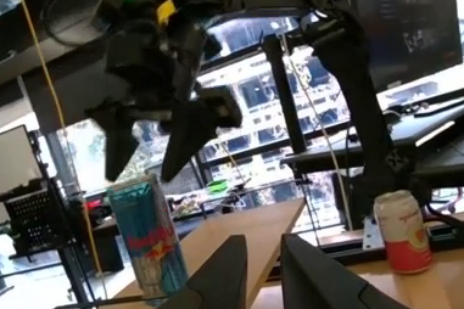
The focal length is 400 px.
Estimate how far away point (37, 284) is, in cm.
392.7
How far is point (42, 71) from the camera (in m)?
3.66
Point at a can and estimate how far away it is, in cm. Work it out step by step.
Position in the image: (397, 209)
Edges: (392, 193), (414, 272)
Span in pixels = sqrt((414 - 392)^2 + (272 - 193)^2) = 82 px
Physical span: about 12.8 cm
Distance = focal length * physical span / span in pixels = 400 * 12.8 / 82 = 62.4 cm
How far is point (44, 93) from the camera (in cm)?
369.3
